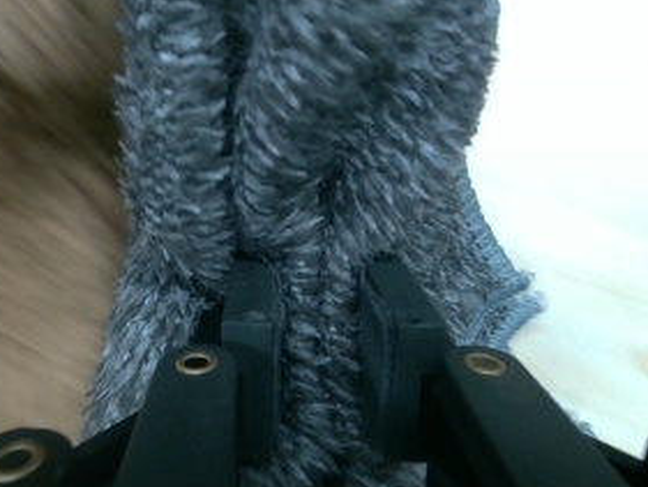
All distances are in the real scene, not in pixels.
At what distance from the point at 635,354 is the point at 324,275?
0.377 ft

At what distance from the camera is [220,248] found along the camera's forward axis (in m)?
0.091

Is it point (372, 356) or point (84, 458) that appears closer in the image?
point (84, 458)

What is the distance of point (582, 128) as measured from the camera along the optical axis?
0.169m

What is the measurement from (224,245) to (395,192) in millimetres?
32

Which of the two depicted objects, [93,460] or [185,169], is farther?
[185,169]

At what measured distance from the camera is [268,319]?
0.253 feet

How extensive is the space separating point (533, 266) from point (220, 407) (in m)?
0.124

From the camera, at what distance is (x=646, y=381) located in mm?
157

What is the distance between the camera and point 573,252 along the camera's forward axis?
161mm

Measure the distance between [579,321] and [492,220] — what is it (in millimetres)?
39

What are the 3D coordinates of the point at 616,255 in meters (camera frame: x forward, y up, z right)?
(0.163, -0.004, 0.089)

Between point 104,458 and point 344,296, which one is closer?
point 104,458

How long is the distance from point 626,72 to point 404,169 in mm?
126

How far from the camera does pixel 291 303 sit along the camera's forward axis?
0.303 feet

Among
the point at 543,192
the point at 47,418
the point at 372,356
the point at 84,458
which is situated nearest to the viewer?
the point at 84,458

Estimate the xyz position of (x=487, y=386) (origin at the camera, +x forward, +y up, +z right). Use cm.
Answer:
(6.9, -1.9, 2.1)

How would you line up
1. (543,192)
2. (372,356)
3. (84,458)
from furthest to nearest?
(543,192) > (372,356) > (84,458)

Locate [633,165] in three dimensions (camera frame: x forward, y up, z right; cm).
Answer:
(16.9, 2.5, 9.7)

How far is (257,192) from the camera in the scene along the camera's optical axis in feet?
0.286

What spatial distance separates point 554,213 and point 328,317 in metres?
0.101

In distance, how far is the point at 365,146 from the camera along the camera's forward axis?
9.0 cm

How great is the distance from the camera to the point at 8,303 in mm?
122
